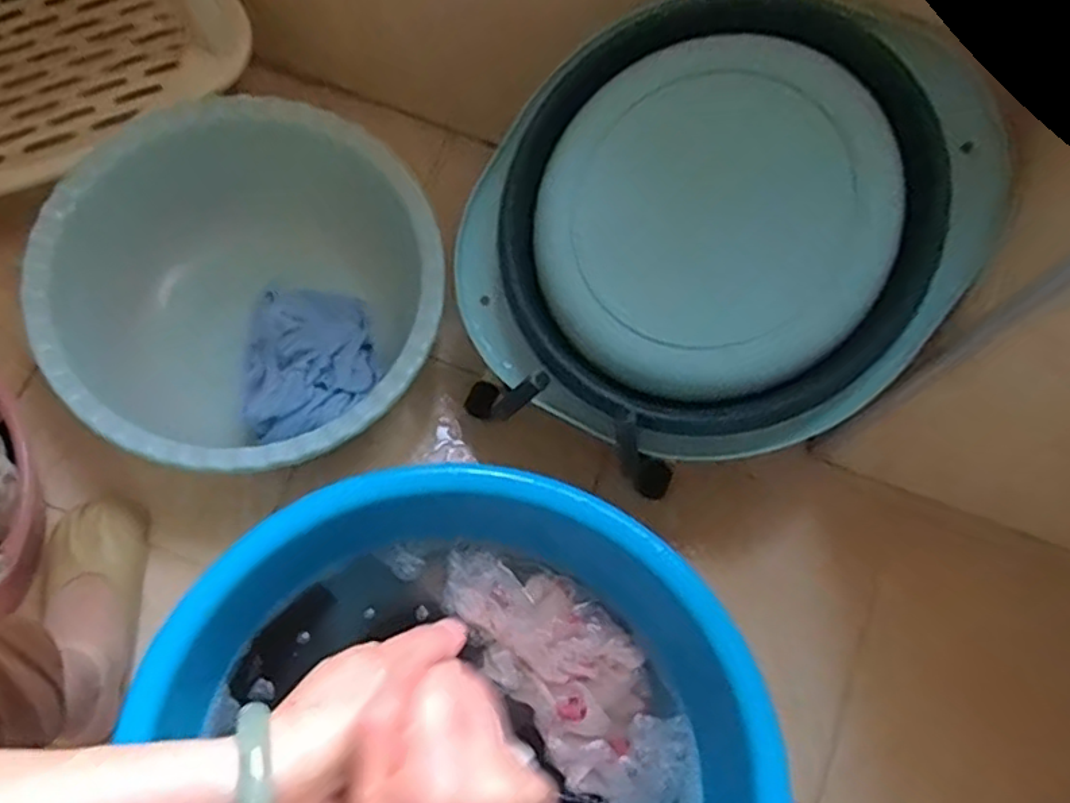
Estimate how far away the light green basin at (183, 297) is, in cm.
77.1
